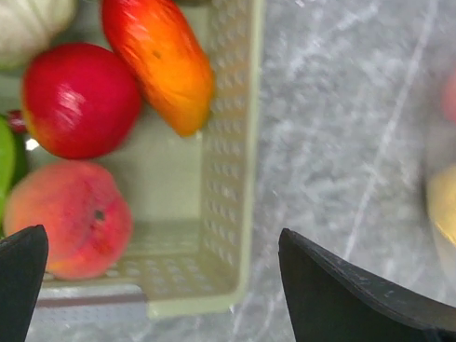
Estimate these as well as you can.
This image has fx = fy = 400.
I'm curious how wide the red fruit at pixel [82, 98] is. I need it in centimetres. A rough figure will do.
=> roughly 7 cm
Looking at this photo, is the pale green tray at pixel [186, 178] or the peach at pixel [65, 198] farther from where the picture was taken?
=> the pale green tray
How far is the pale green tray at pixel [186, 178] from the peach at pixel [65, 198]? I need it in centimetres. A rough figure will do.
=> roughly 12 cm
